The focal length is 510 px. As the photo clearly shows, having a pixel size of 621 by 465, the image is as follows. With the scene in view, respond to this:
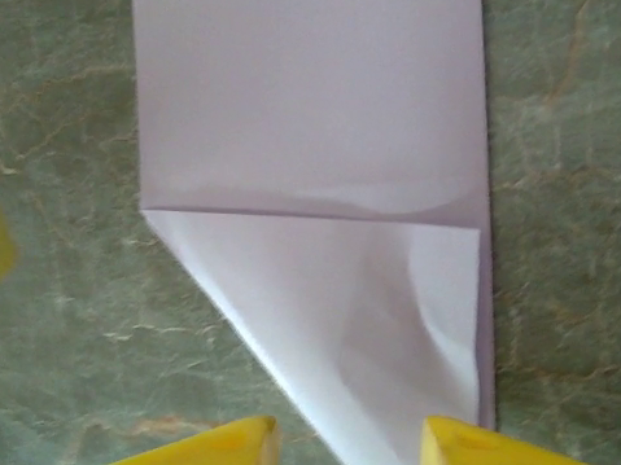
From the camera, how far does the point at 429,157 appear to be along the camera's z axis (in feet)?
0.363

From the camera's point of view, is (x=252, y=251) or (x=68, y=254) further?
(x=68, y=254)

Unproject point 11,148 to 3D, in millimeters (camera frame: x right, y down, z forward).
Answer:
(-102, -29, 181)

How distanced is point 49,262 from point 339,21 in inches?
4.91

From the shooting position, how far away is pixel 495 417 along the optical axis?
10.7 cm

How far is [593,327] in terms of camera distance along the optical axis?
0.316 ft

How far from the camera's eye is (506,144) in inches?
4.03

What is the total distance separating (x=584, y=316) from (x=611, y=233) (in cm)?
1.7

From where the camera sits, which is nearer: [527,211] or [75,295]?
[527,211]

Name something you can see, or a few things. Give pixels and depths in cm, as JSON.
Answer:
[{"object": "worktop", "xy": [604, 139], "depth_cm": 9.3}]

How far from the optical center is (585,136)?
0.095 metres

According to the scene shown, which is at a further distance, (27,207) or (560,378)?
(27,207)

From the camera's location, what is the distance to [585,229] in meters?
0.096

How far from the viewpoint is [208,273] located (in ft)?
0.469

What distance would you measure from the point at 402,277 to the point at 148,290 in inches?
3.16

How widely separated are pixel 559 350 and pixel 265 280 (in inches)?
2.86

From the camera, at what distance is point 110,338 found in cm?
16.4

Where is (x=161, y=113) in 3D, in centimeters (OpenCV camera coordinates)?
(-4.2, -3.4, 14.7)
